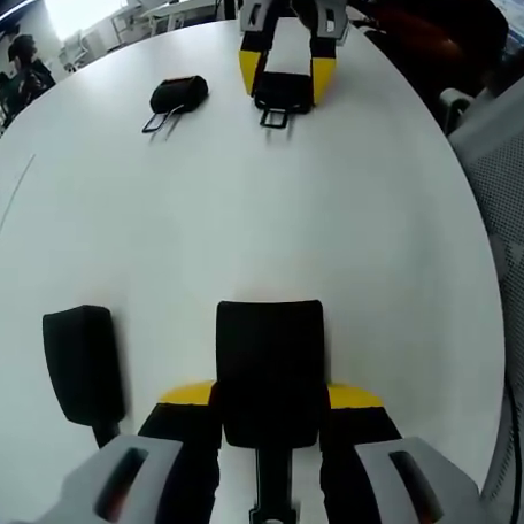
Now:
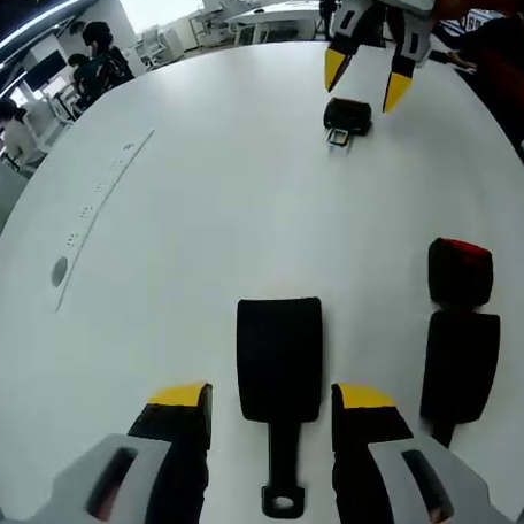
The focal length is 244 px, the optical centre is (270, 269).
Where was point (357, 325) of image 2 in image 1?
[157, 319]
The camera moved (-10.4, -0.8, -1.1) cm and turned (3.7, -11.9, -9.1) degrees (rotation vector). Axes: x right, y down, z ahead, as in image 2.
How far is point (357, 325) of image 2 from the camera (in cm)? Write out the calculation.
In image 1: (157, 319)
Lens distortion: too large to triangulate
Estimated depth ≈ 15.6 cm
